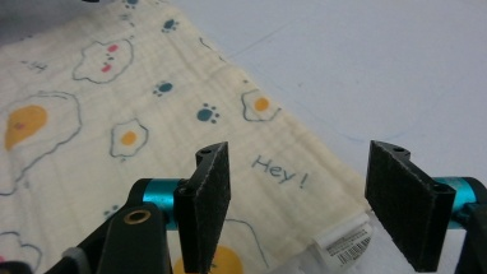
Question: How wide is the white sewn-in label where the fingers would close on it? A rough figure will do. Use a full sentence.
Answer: The true width of the white sewn-in label is 18 millimeters.

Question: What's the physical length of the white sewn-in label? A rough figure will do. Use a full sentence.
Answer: The maximum extent of the white sewn-in label is roughly 28 millimeters.

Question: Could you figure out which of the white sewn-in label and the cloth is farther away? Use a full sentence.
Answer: Of the pair the white sewn-in label and the cloth, the one farther out is the cloth.

